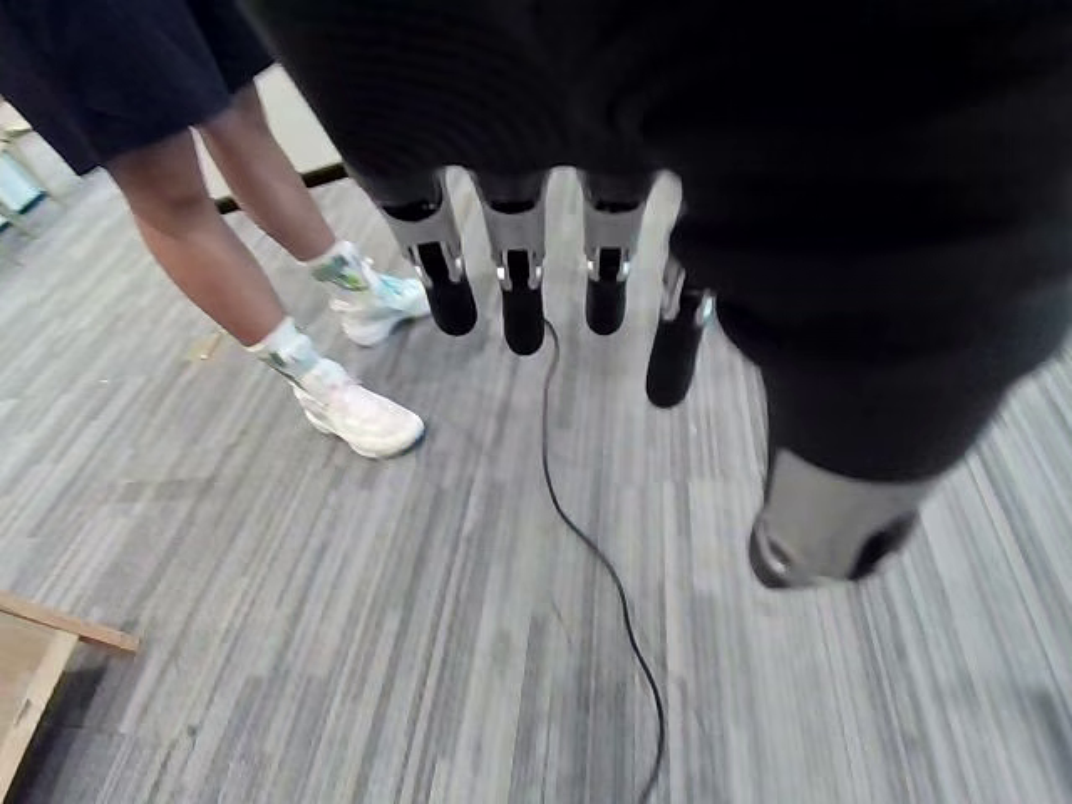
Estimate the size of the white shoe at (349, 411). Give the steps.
Real size ≈ 21.9 cm
Opposite edges: (302, 381), (408, 449)
Size in pixels = √((408 - 302)² + (449 - 381)²) = 126 px
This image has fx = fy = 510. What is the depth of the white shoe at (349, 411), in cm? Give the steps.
Depth = focal length × real size / size in pixels = 510 × 21.9 / 126 = 88.6 cm
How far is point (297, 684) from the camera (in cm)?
69.0
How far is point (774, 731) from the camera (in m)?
0.522
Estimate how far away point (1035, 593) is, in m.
0.514
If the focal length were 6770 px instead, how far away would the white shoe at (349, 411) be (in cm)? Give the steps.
Depth = focal length × real size / size in pixels = 6770 × 21.9 / 126 = 1176.7 cm
